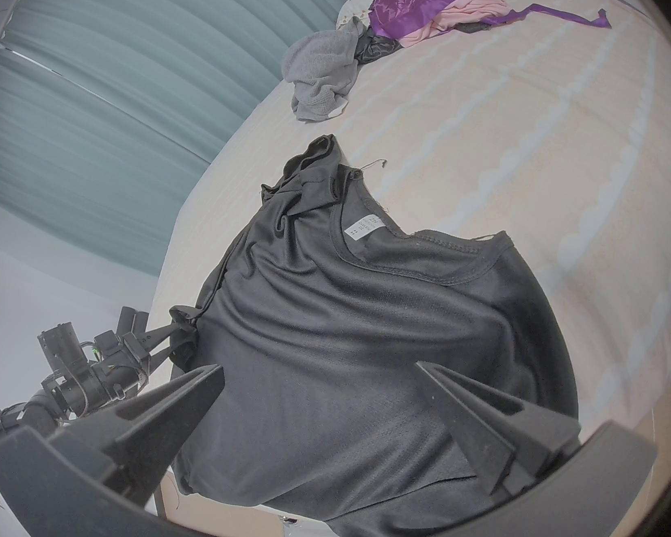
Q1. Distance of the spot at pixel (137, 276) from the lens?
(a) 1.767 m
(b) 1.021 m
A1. (a) 1.767 m

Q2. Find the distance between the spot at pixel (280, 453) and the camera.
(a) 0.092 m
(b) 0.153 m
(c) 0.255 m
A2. (b) 0.153 m

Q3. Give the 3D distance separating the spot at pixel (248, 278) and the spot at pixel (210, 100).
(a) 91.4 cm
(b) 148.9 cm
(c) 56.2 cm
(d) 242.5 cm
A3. (b) 148.9 cm

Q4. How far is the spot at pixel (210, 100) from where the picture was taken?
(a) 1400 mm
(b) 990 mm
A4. (b) 990 mm

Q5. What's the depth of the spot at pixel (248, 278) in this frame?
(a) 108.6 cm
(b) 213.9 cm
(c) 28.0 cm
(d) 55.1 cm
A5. (c) 28.0 cm

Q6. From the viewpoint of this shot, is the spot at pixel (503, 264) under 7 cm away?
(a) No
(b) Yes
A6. (a) No

